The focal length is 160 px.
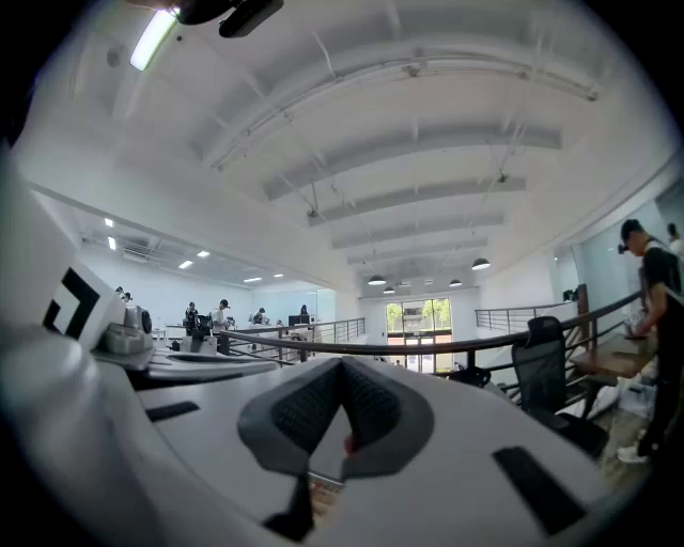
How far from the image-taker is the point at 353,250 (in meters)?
5.72

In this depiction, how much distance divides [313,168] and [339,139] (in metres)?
0.69

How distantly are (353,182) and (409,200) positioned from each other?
132.5 centimetres

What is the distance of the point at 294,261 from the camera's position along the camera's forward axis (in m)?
3.61

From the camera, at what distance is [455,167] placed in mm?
2339

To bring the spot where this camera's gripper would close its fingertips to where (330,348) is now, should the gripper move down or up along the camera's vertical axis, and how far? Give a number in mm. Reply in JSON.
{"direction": "down", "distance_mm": 563}

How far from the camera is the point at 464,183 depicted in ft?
8.90

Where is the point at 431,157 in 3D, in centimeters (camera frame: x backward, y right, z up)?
(-221.5, 151.1, 204.8)

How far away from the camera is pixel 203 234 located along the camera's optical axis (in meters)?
1.76

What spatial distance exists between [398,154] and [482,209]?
313.2 cm

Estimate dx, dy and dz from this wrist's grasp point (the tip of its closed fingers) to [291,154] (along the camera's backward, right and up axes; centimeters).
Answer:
(-203.3, -82.3, 198.6)

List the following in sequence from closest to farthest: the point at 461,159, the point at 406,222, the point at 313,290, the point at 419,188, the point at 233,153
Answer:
1. the point at 233,153
2. the point at 461,159
3. the point at 419,188
4. the point at 406,222
5. the point at 313,290

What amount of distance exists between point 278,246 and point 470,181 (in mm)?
4334

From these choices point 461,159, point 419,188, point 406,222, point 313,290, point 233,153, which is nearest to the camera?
point 233,153

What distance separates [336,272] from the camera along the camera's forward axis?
5467 millimetres

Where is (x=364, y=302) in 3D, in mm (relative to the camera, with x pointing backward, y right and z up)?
(-6855, 920, -1159)

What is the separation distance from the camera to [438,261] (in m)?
5.89

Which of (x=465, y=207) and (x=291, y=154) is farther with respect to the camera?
(x=465, y=207)

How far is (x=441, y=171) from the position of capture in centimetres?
250.4

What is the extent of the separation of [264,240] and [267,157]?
1.47 metres

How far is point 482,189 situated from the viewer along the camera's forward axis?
8.597 feet

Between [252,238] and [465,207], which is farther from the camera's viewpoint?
[465,207]

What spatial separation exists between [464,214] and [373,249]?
3.00 meters

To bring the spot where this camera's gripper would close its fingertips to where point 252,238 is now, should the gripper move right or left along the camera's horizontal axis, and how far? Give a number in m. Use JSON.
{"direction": "left", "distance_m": 1.593}

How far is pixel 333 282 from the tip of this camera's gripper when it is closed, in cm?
510.9

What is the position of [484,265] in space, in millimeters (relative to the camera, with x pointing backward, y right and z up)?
(-3454, 3713, 280)

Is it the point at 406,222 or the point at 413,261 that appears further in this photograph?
the point at 413,261
